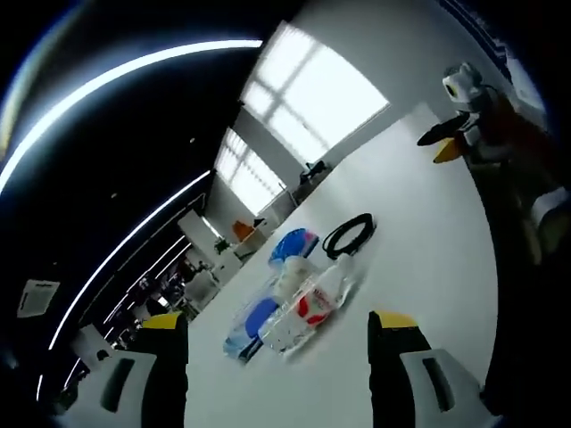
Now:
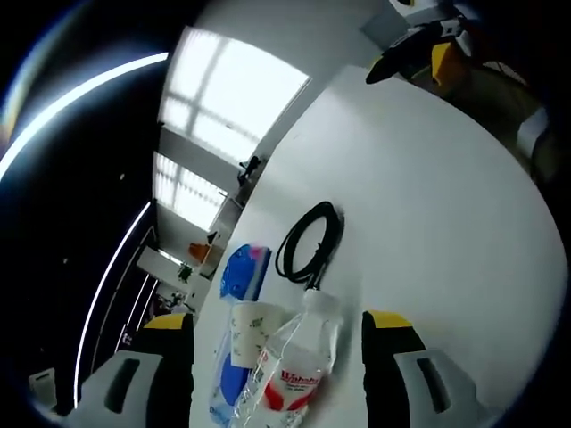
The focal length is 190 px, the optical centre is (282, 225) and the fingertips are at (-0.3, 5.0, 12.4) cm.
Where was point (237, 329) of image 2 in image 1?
[287, 272]
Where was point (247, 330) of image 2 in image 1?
[293, 274]
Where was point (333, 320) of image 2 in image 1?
[349, 279]
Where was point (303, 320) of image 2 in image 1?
[335, 268]
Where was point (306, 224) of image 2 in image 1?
[351, 225]
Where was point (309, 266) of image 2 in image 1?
[344, 248]
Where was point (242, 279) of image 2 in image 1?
[292, 251]
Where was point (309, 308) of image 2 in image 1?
[338, 264]
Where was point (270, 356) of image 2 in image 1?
[310, 282]
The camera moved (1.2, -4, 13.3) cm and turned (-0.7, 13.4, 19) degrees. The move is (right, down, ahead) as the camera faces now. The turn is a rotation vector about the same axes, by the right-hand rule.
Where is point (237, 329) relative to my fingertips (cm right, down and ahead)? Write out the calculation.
In image 1: (287, 272)
Lens distortion: too large to triangulate
Depth: about 20.4 cm
Right of the camera: about -5.5 cm
Down from the camera: about 12.8 cm
Offset = (right, down, depth) - fingertips = (-5.5, 12.8, 20.4) - (-0.3, 5.0, 12.4) = (-5.2, 7.8, 8.0) cm
If I closed now, would that point be between the fingertips? no
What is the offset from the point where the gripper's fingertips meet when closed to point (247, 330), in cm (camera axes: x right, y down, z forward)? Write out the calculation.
In image 1: (293, 274)
Lens distortion: too large to triangulate
Depth: about 20.1 cm
Right of the camera: about -4.2 cm
Down from the camera: about 12.6 cm
Offset = (right, down, depth) - fingertips = (-4.2, 12.6, 20.1) - (-0.3, 5.0, 12.4) = (-3.9, 7.6, 7.7) cm
If I closed now, would that point be between the fingertips? no
